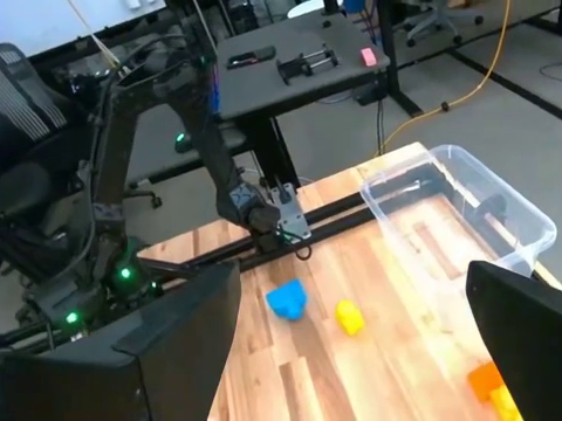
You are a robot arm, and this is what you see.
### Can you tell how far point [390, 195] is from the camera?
Close to 722 millimetres.

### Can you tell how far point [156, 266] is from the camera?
Close to 721 millimetres.

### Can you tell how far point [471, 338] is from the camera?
Close to 529 millimetres.

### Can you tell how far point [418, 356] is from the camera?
Close to 538 millimetres.

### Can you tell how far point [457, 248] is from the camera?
Close to 647 millimetres.

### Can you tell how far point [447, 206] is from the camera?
Close to 722 millimetres.

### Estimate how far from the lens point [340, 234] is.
762 millimetres.

